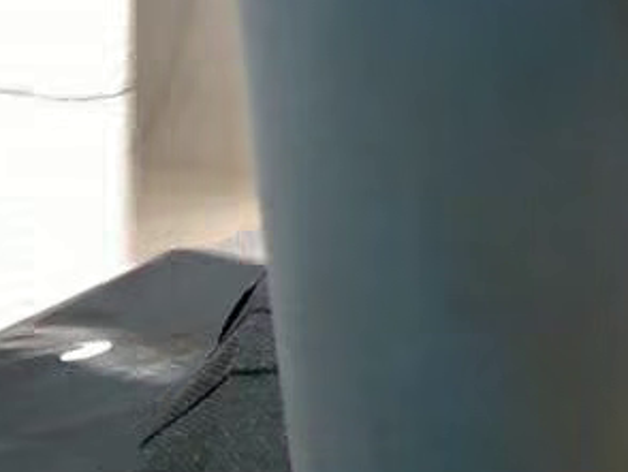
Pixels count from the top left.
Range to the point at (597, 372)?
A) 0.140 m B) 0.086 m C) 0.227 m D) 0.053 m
D)
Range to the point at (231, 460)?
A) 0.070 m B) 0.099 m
A)
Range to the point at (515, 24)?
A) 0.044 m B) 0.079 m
A)
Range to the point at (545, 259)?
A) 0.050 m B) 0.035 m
A)
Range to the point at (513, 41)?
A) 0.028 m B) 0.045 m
B)
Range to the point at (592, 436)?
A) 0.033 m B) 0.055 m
B)
